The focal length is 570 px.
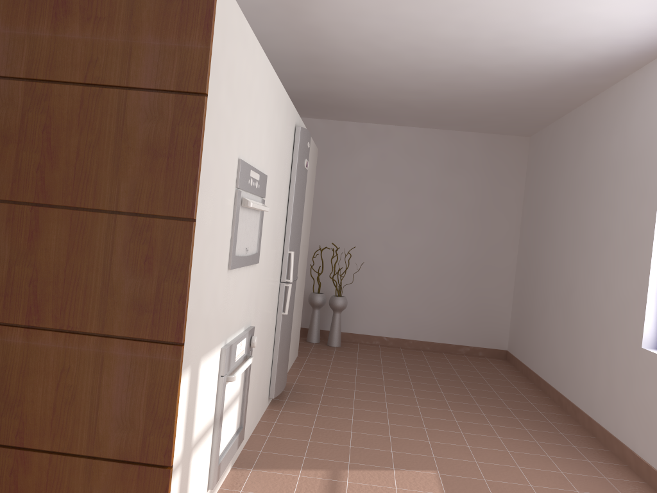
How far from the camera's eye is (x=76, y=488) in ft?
6.08

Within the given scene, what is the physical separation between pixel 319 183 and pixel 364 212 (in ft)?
2.02

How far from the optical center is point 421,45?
3761mm

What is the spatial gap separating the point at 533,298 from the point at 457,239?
3.76ft

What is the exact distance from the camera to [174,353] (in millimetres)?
1824

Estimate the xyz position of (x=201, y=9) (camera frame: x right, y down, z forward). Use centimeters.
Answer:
(-40, -75, 180)

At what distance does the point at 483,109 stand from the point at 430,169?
1230 millimetres

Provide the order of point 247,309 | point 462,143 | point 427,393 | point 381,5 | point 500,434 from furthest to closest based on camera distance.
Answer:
point 462,143 > point 427,393 > point 500,434 > point 381,5 > point 247,309

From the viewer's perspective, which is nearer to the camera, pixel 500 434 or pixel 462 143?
pixel 500 434

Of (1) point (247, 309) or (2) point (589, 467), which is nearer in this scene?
(1) point (247, 309)

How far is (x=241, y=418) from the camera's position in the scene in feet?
9.50

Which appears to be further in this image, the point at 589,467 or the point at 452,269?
the point at 452,269

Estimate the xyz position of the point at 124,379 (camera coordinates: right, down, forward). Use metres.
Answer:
(-0.66, 0.43, 1.84)

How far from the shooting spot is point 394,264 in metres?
6.47

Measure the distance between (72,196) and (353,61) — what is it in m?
2.87

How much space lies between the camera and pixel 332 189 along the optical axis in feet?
21.3

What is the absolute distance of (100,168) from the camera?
1.83m

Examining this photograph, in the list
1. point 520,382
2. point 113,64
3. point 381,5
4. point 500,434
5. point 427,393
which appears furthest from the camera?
point 520,382

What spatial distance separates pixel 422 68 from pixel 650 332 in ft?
7.75

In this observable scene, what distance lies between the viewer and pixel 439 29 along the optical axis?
344 centimetres

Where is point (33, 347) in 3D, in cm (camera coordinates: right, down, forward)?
(-96, 33, 185)

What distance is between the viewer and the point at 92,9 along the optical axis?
71.9 inches

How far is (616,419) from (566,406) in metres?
0.83
